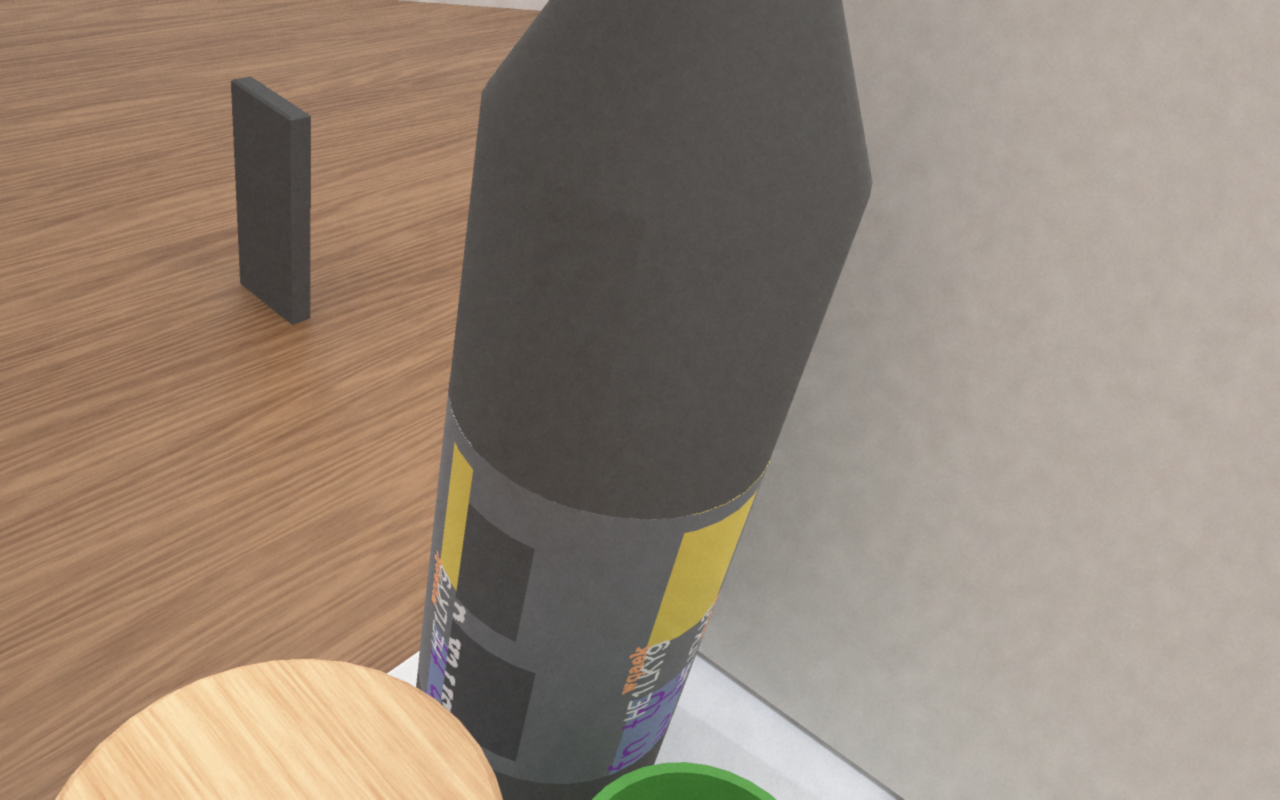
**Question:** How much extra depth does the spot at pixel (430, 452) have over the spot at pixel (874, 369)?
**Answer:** About 49.4 inches further away.

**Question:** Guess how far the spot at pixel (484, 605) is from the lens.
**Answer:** Roughly 10.5 inches.

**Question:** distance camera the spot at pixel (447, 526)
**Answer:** About 10.6 inches.

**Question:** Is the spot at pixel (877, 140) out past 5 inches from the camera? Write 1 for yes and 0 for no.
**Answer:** 1

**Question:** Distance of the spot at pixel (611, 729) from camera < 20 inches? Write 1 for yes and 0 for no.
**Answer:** 1

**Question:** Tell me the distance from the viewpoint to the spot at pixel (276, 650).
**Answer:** I'd say 48.5 inches.

